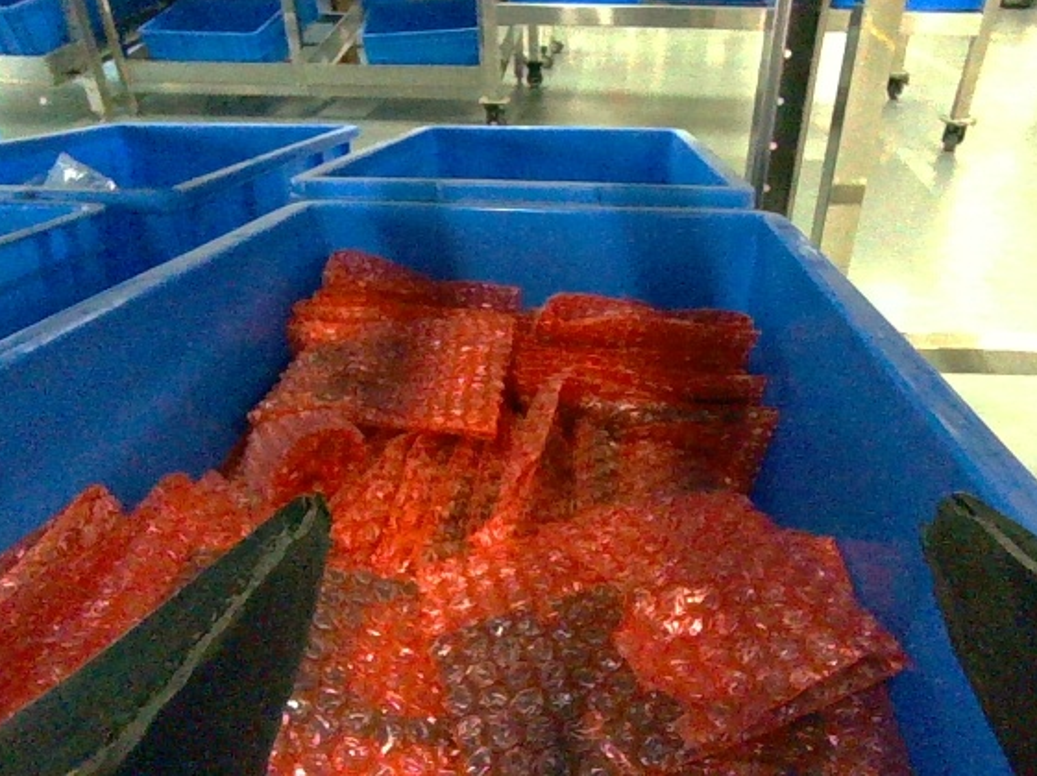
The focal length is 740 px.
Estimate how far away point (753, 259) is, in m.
0.51
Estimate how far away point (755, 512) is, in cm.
29.5
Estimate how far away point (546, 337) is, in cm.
45.2
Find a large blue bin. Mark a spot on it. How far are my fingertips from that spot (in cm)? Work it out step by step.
Where the fingertips would meet: pixel (618, 517), depth: about 10.1 cm
Large blue bin: pixel (535, 167), depth: about 97.2 cm
Forward = object depth - fingertip depth = 97.2 - 10.1 = 87.1 cm
Right of the fingertips: about -3.2 cm
Down from the fingertips: about -26.2 cm
Distance = sqrt(forward^2 + right^2 + down^2) = sqrt(87.1^2 + (-3.2)^2 + (-26.2)^2) = 91.0 cm
